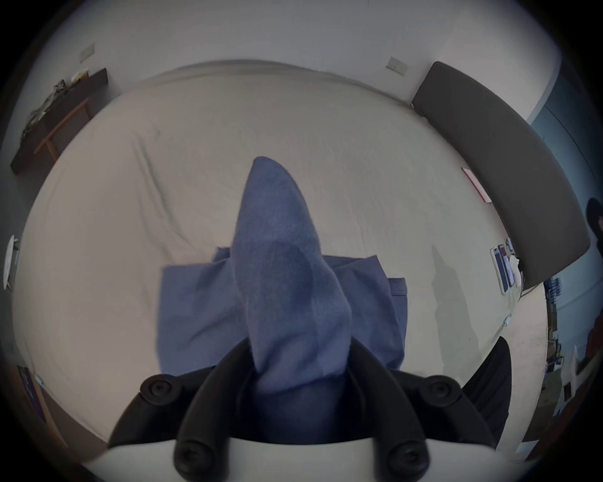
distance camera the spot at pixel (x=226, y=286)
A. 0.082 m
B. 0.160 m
B.
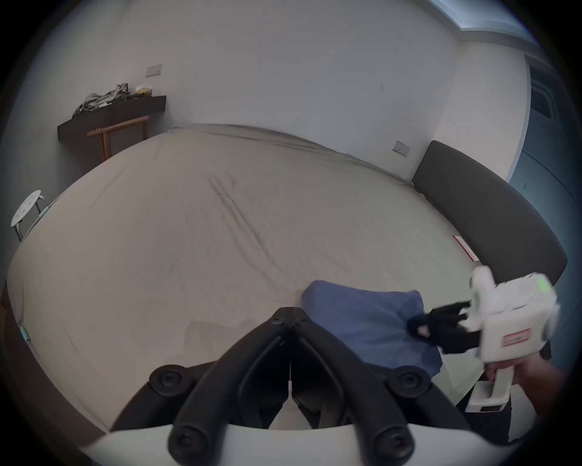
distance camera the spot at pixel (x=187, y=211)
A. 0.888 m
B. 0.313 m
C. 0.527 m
B.
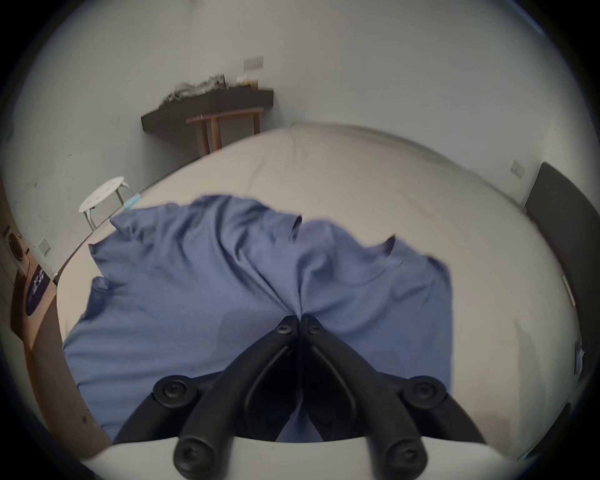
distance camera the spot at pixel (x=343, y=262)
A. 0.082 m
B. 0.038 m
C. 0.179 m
C.
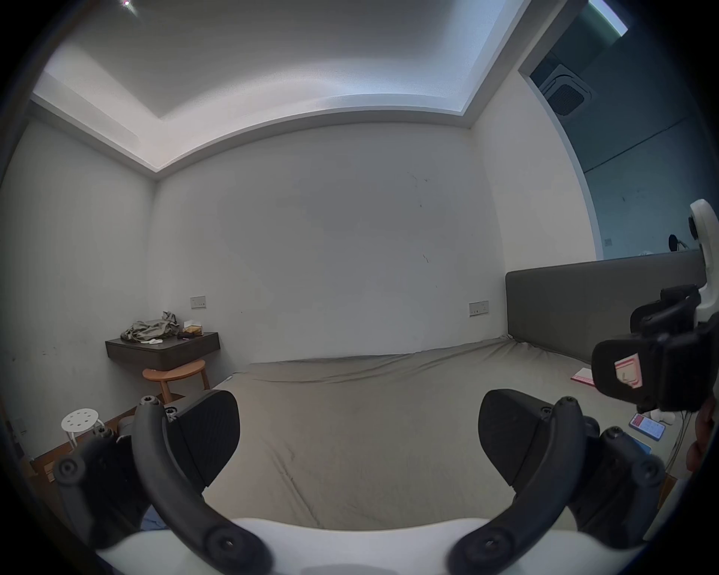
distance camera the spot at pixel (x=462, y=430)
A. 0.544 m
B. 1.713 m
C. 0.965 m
A.
